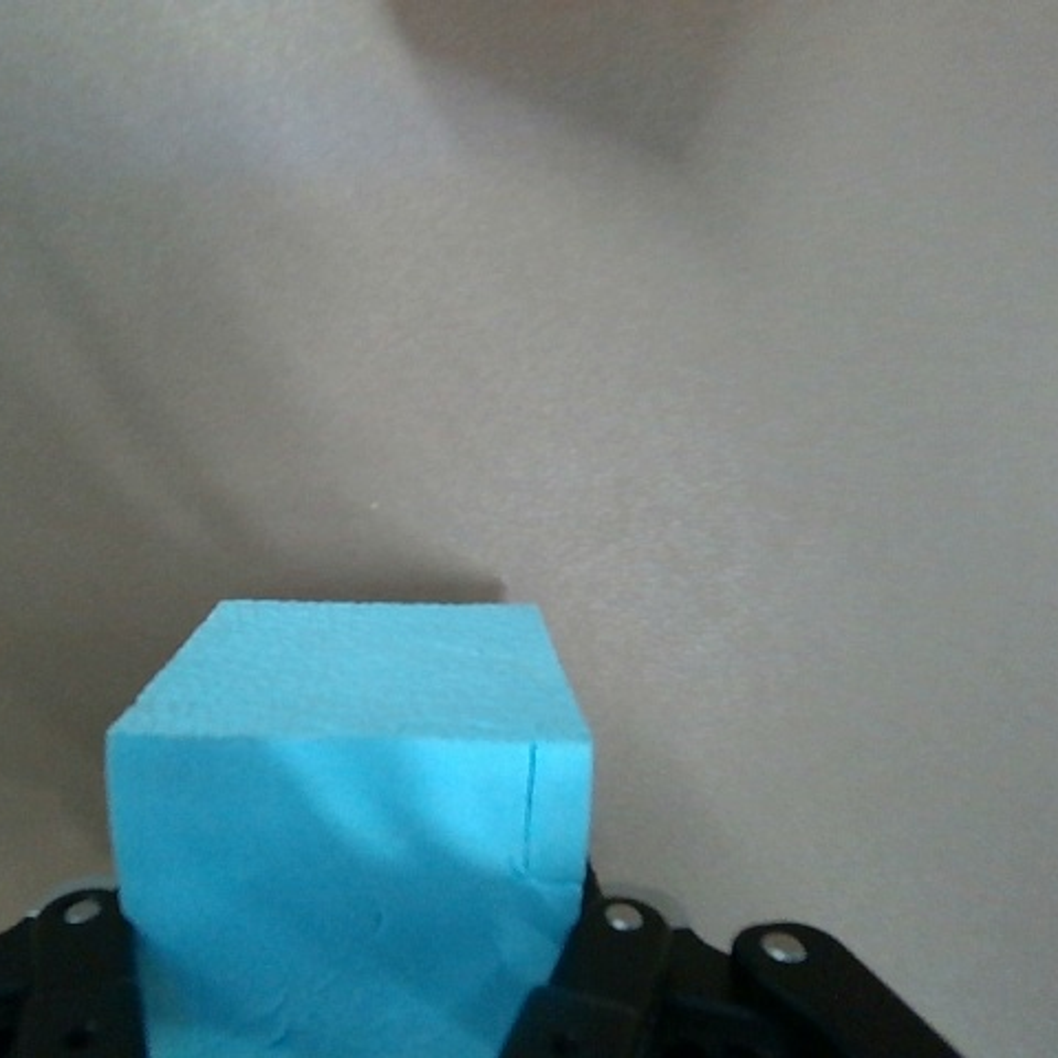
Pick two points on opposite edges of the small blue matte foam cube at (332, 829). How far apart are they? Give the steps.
Physical size ≈ 5.9 cm
Edge pixels: (113, 829), (587, 829)
Apparent size = 587 - 113 = 474 px
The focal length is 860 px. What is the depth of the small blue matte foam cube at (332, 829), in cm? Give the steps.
Depth = focal length * physical size / apparent size = 860 * 5.9 / 474 = 10.7 cm
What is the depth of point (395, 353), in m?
0.15
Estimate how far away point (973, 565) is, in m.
0.17
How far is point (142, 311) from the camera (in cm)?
15.0
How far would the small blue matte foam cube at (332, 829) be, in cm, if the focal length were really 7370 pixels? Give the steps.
Depth = focal length * physical size / apparent size = 7370 * 5.9 / 474 = 91.7 cm
